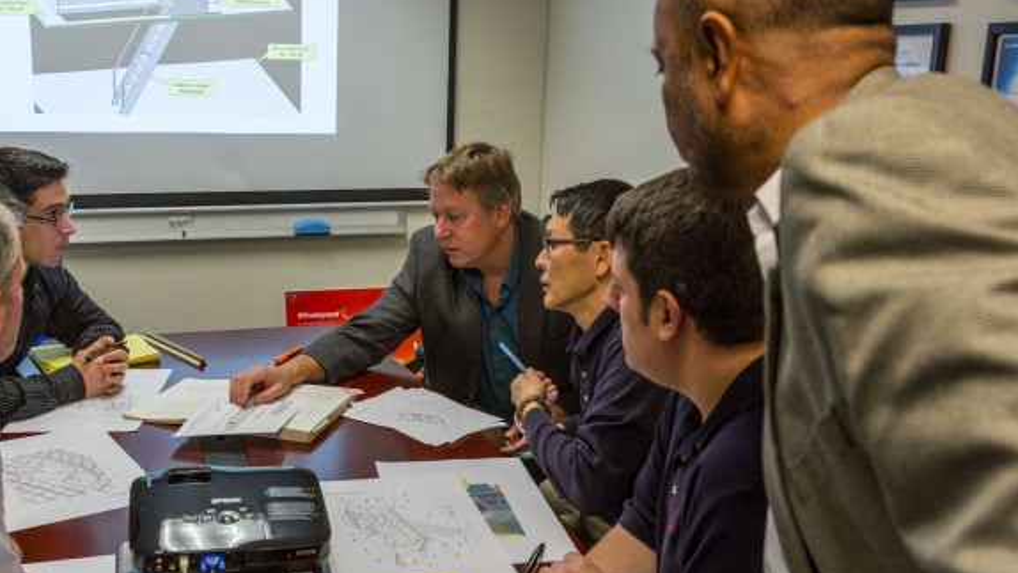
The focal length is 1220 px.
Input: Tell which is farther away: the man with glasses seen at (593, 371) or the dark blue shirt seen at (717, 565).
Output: the man with glasses
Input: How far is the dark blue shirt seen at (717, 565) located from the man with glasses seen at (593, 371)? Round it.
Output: 85 centimeters
